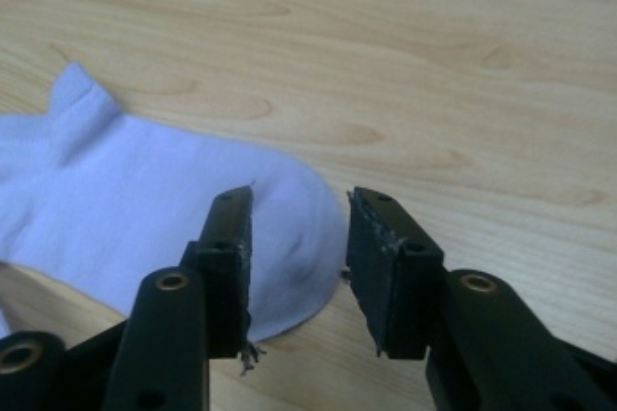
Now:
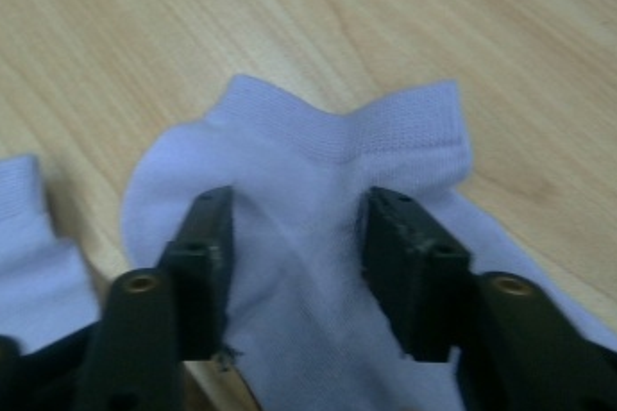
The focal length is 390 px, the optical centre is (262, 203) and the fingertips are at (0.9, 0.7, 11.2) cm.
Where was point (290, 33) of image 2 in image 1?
[33, 73]
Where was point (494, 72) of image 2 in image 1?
[156, 40]
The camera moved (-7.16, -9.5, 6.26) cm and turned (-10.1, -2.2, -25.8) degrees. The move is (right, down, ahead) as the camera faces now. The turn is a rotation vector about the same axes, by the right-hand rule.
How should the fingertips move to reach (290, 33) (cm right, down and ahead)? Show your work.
In image 1: (33, 73)
Lens distortion: small
Corrected for the turn = (33, 73) rotated by (10.1, 2.2, 25.8) degrees = (131, -98)
Disparity in x = 131 - 290 = -159 px
Pixels from centre = 131 - 262 = -131 px
Depth = (focal length * move right - pixels from centre * move ahead) / disparity = (390 * (-7.16) - (-131) * 6.26) / (-159) = (-2792.4 - (-820.06)) / (-159) = -1972.34 / (-159) = 12.4 cm
Right of the camera = (x - centre x) * depth / focal length = (290 - 262) * 12.4 / 390 = 0.9 cm
Down from the camera = (y - centre y) * depth / focal length = (33 - 203) * 12.4 / 390 = -5.4 cm
From the fingertips = (right, down, depth) - fingertips = (0.9, -5.4, 12.4) - (0.9, 0.7, 11.2) = (0.0, -6.1, 1.2) cm
Would closing now pinch that exact spot? no
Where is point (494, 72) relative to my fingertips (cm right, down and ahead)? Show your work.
In image 1: (156, 40)
Lens distortion: small
Corrected for the turn = (156, 40) rotated by (10.1, 2.2, 25.8) degrees = (267, -76)
Disparity in x = 267 - 494 = -227 px
Pixels from centre = 267 - 262 = 5 px
Depth = (focal length * move right - pixels from centre * move ahead) / disparity = (390 * (-7.16) - 5 * 6.26) / (-227) = (-2792.4 - 31.3) / (-227) = -2823.7 / (-227) = 12.4 cm
Right of the camera = (x - centre x) * depth / focal length = (494 - 262) * 12.4 / 390 = 7.4 cm
Down from the camera = (y - centre y) * depth / focal length = (72 - 203) * 12.4 / 390 = -4.2 cm
From the fingertips = (right, down, depth) - fingertips = (7.4, -4.2, 12.4) - (0.9, 0.7, 11.2) = (6.5, -4.9, 1.2) cm
Would closing now pinch that exact spot? no
